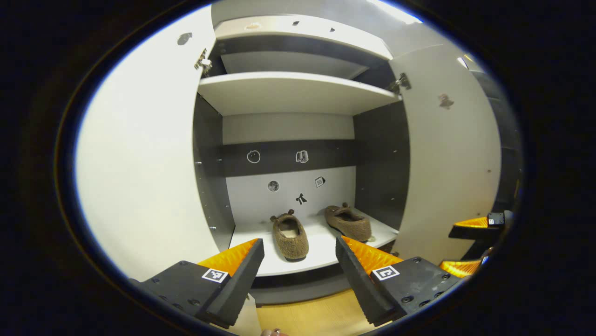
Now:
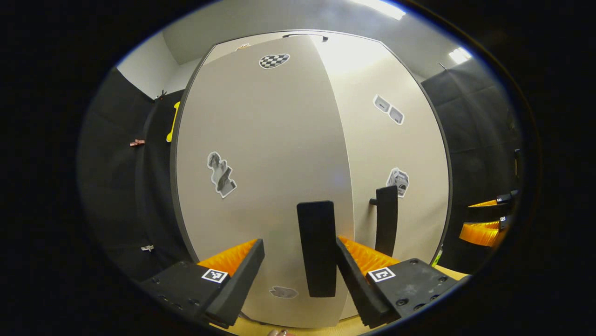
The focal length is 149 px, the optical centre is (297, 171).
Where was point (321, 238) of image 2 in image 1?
moved
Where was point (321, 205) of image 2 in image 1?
moved
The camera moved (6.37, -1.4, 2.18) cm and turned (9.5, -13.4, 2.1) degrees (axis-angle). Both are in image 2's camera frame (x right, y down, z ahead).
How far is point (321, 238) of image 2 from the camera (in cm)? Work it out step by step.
Same point in image 1: it moved, so can't triangulate
Depth by eye ≈ 11.8 cm
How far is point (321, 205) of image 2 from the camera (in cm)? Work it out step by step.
Same point in image 1: it moved, so can't triangulate
Depth by eye ≈ 12.0 cm
